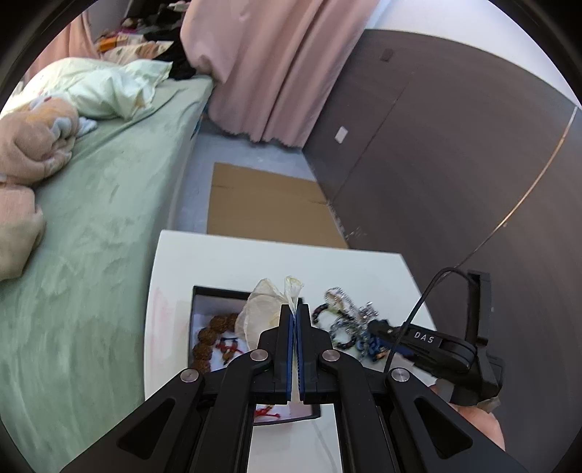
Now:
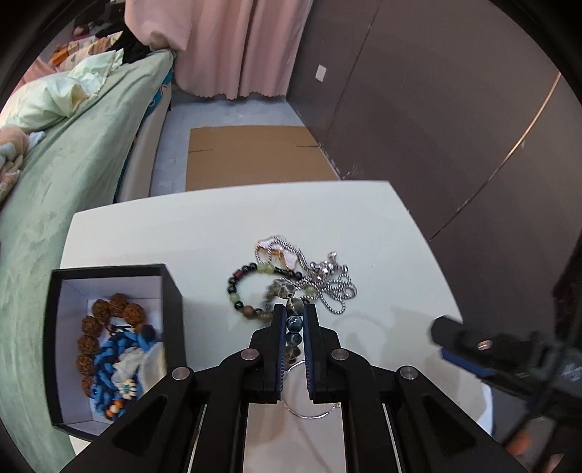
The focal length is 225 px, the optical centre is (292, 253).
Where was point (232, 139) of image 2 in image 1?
[252, 182]
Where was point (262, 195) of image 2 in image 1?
[324, 257]
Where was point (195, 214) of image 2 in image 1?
[282, 262]
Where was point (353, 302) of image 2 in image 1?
hidden
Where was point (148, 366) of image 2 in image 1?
hidden
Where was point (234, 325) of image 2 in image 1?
hidden
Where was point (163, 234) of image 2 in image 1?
[260, 273]
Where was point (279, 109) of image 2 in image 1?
[295, 160]
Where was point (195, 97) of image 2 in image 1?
[220, 130]
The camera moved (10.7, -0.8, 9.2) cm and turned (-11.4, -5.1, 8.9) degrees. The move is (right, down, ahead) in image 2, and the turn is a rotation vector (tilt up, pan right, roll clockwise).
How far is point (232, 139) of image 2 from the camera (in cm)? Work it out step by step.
Match in image 1: (252, 182)
Lens distortion: too large to triangulate
Depth ~ 98.2 cm
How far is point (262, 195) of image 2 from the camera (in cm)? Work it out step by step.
Match in image 1: (324, 257)
Lens distortion: small
With the camera's turn undone = (324, 257) rotated by (11.4, 5.1, -8.9) degrees = (342, 205)
Disparity in x = 342 - 262 = 80 px
Pixels from centre = 342 - 292 = 50 px
Depth = (focal length * move right - pixels from centre * move ahead) / disparity = (225 * 10.7 - 50 * 9.2) / 80 = (2407.5 - 460) / 80 = 1947.5 / 80 = 24.3 cm
